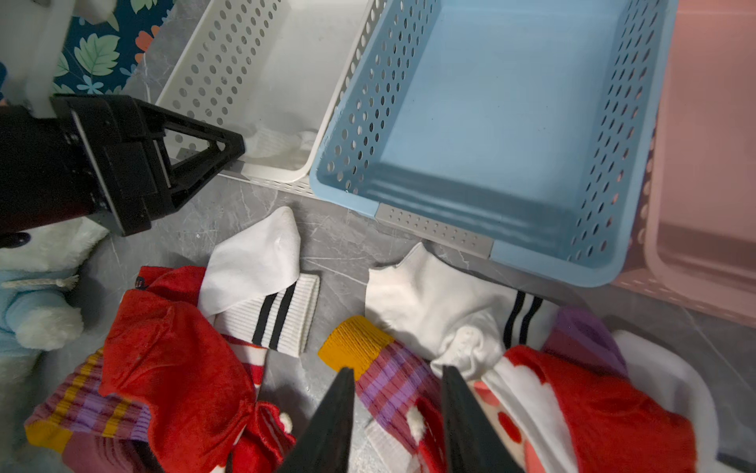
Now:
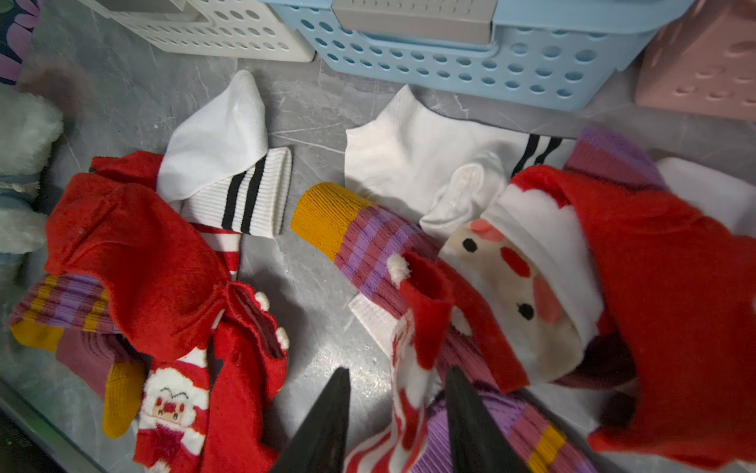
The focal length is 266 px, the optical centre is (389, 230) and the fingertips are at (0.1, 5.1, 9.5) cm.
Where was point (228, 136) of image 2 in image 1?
[265, 257]
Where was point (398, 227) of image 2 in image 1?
[412, 369]
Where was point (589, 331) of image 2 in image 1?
out of view
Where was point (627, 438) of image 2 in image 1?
out of view
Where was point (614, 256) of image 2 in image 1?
[584, 433]
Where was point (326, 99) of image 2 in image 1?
[352, 235]
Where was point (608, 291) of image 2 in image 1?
[580, 462]
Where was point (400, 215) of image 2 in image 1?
[412, 352]
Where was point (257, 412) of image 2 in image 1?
out of view
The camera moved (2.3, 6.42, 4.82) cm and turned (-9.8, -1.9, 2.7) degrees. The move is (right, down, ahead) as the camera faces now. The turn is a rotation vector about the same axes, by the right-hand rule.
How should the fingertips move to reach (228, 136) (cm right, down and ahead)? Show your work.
Match in image 1: (265, 257)
Lens distortion: small, but non-square pixels can throw off triangulation
Depth: about 23.3 cm
Right of the camera: about -14.3 cm
Down from the camera: about -7.7 cm
Offset = (right, down, depth) - fingertips = (-14.3, -7.7, 23.3) - (0.1, 5.1, 9.5) = (-14.4, -12.8, 13.8) cm
Between the fingers? no
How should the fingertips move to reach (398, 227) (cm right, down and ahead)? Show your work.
Match in image 1: (412, 369)
Lens distortion: small, but non-square pixels can throw off triangulation
Depth: about 16.8 cm
Right of the camera = (x - centre x) * depth / focal length = (398 - 389) * 16.8 / 266 = 0.6 cm
Down from the camera = (y - centre y) * depth / focal length = (227 - 230) * 16.8 / 266 = -0.2 cm
Offset = (right, down, depth) - fingertips = (0.6, -0.2, 16.8) - (0.1, 5.1, 9.5) = (0.5, -5.3, 7.3) cm
Between the fingers? no
